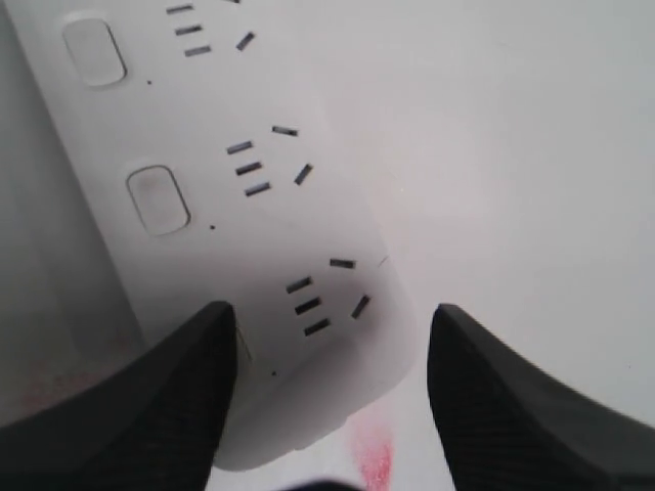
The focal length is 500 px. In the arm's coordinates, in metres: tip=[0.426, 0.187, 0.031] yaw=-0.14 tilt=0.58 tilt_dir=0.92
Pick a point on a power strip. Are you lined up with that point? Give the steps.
Power strip: pixel (308, 257)
Where the gripper would land: (308, 355)
Gap right in the picture: about 0.000 m
Gap up in the picture: about 0.027 m
Picture right, in the arm's axes = (cos(yaw), sin(yaw)) = (cos(-0.14), sin(-0.14)) = (0.990, -0.140)
Picture up, in the arm's axes = (-sin(yaw), cos(yaw)) = (0.140, 0.990)
Move = gap right * picture right + gap up * picture up = 0.000 * (0.990, -0.140) + 0.027 * (0.140, 0.990) = (0.004, 0.027) m
Target = tip + move = (0.426, 0.187) + (0.004, 0.027) = (0.430, 0.214) m
Distance to move = sqrt(0.004^2 + 0.027^2) = 0.027 m
Lined up (within 0.02 m)? 0.027 >= 0.02, so no
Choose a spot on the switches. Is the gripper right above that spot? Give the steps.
Switches: pixel (159, 199)
Where the gripper would land: (308, 355)
Gap right in the picture: about -0.041 m
Gap up in the picture: about 0.041 m
Picture right, in the arm's axes = (cos(yaw), sin(yaw)) = (cos(-0.14), sin(-0.14)) = (0.990, -0.140)
Picture up, in the arm's axes = (-sin(yaw), cos(yaw)) = (0.140, 0.990)
Move = gap right * picture right + gap up * picture up = -0.041 * (0.990, -0.140) + 0.041 * (0.140, 0.990) = (-0.035, 0.046) m
Target = tip + move = (0.426, 0.187) + (-0.035, 0.046) = (0.391, 0.233) m
Distance to move = sqrt((-0.035)^2 + 0.046^2) = 0.058 m
Lined up (within 0.02 m)? 0.058 >= 0.02, so no
